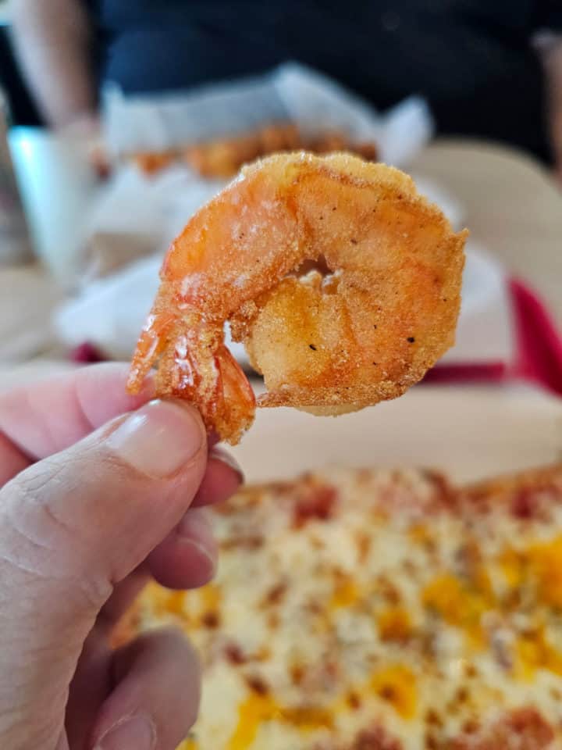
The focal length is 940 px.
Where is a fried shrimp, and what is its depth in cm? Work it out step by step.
Location: (297, 309)
Edges: (133, 361), (466, 232)
Size in pixels = sqrt((466 - 133)^2 + (361 - 232)^2) = 357 px
Physical size ≈ 5.4 cm
Depth = focal length * physical size / size in pixels = 940 * 5.4 / 357 = 14.2 cm
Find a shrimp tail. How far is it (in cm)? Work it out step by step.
Location: (194, 371)
Edges: (146, 326), (250, 423)
Size in pixels = sqrt((250 - 146)^2 + (423 - 326)^2) = 142 px
Physical size ≈ 2.3 cm
Depth = focal length * physical size / size in pixels = 940 * 2.3 / 142 = 15.2 cm
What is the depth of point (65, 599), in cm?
14.1
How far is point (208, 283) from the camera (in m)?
0.144
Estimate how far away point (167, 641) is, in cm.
19.8
